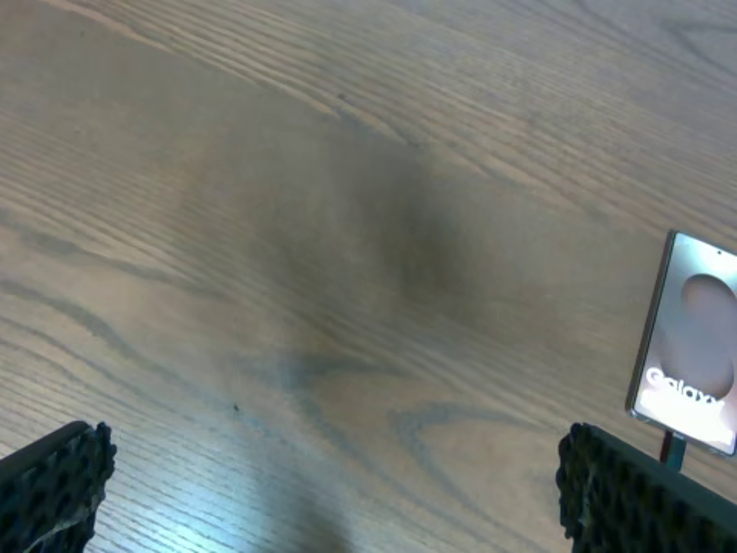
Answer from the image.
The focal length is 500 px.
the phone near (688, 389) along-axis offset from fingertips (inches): 8.9
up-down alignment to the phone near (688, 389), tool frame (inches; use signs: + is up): -6.6
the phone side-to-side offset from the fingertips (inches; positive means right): 10.5
